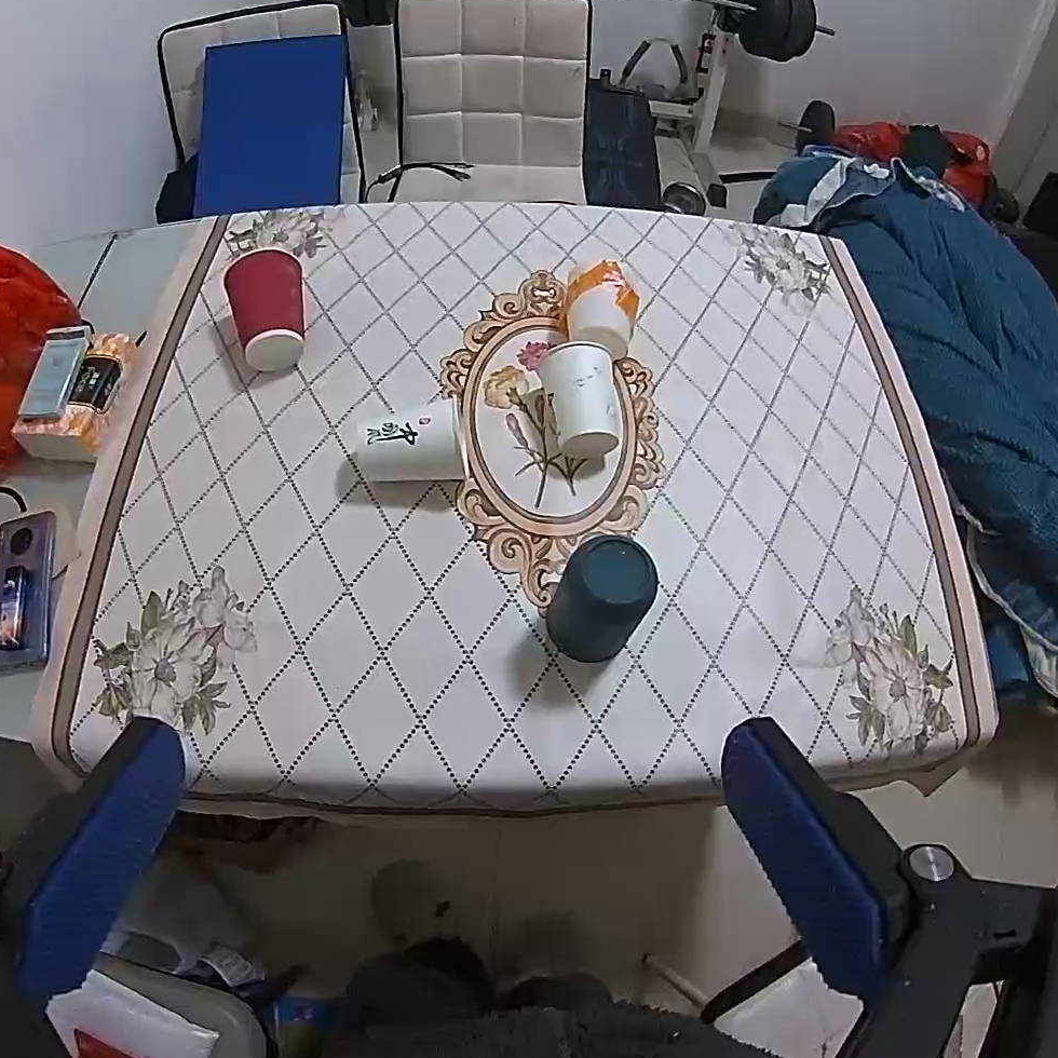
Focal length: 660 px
<question>Which direction, left or right, would the phone at [22, 581] need to go to end up on the other side of the red cup at [261, 284] as seen by the camera?</question>
<answer>right</answer>
<question>To get the white cup at [580, 367] sliding away from the red cup at [261, 284], which side of it do I hit, left or right, camera view?</question>
<answer>left</answer>
<question>If the phone at [22, 581] and the white cup at [580, 367] were accidentally swapped, on which side of the white cup at [580, 367] would the phone at [22, 581] then be, right or left?</question>
<answer>right</answer>
